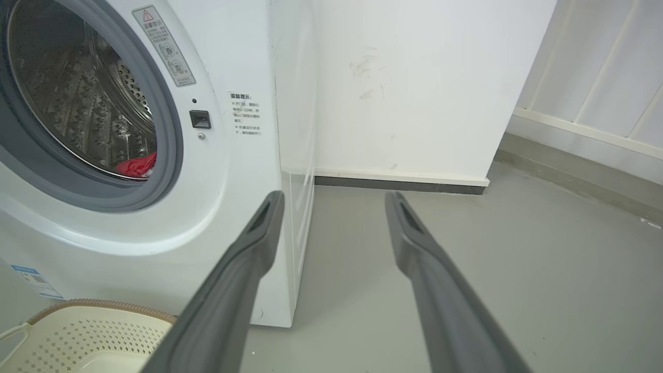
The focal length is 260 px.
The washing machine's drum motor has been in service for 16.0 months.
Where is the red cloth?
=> Inside the washing machine drum
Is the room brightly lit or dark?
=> Brightly lit
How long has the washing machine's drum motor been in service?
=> 16.0 months
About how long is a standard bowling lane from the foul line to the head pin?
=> It is 60 feet, or about 18.3 metres, long.
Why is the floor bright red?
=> The floor isn't red; it is grey.
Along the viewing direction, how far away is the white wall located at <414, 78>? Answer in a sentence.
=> The scene depth at the white wall located at <414, 78> is 0.815 m.
